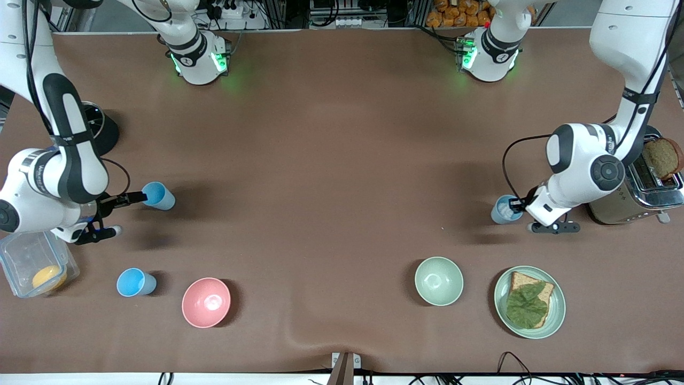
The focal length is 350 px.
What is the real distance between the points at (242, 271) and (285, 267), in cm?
12.8
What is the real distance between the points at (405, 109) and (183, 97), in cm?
79.4
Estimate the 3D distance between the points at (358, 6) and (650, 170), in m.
1.71
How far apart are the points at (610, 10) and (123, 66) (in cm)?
147.1
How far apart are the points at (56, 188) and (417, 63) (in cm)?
112.6
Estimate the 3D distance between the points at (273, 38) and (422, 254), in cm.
96.4
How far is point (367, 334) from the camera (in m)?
0.97
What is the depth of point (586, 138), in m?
0.72
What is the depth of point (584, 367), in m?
0.94
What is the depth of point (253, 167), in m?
1.17
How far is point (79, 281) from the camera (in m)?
1.05
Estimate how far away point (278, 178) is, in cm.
115.2
